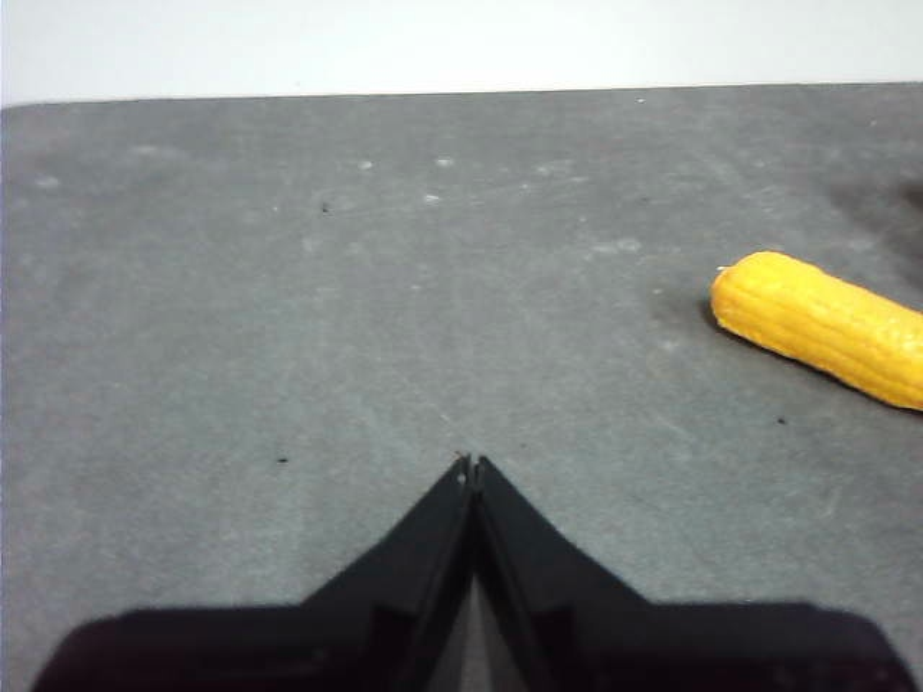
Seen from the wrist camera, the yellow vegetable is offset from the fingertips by 163 millimetres to the right.
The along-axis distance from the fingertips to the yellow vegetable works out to 175 millimetres.
